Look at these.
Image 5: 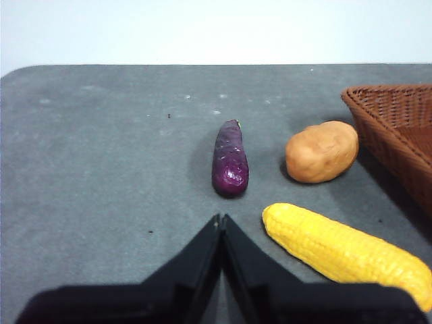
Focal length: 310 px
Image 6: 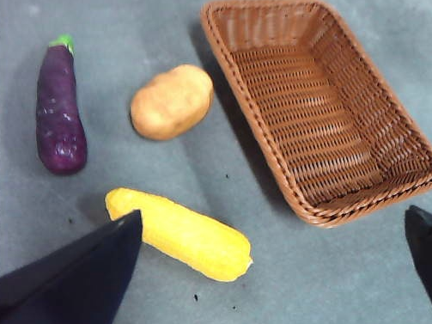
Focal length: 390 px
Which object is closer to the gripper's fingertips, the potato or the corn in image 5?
the corn
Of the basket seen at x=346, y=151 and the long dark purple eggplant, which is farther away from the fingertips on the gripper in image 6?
the basket
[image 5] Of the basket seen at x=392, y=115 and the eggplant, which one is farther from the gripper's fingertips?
the basket
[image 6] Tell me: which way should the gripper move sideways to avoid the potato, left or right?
right
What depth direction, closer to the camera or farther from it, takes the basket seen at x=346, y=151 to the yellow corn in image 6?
closer
